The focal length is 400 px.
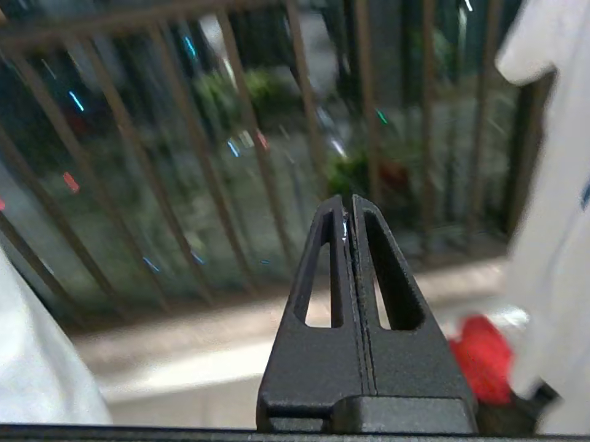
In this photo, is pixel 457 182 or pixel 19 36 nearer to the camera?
pixel 19 36

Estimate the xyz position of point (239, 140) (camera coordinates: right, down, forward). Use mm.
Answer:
(-125, -184, 925)

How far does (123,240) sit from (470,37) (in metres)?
0.959

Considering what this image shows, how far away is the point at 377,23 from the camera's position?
0.793 metres

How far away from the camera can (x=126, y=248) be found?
1082 mm

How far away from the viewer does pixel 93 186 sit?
0.970 m

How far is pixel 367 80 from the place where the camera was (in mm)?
860

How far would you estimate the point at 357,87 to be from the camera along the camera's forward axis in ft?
2.851

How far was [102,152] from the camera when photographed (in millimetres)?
923

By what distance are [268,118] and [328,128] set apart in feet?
0.454

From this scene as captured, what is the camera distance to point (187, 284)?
1167 millimetres

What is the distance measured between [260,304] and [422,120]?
2.187 ft

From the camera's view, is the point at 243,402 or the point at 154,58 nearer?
the point at 154,58

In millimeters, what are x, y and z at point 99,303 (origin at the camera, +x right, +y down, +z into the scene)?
(-573, 244, 1192)

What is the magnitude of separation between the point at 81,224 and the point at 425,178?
0.888 m

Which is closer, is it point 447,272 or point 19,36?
point 19,36

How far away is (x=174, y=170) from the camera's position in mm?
961

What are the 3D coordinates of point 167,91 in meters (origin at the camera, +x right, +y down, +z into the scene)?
(-0.267, -0.273, 0.851)

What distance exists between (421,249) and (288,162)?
0.479 meters

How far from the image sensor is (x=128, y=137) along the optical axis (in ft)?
2.970

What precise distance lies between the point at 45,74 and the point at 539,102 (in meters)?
1.057
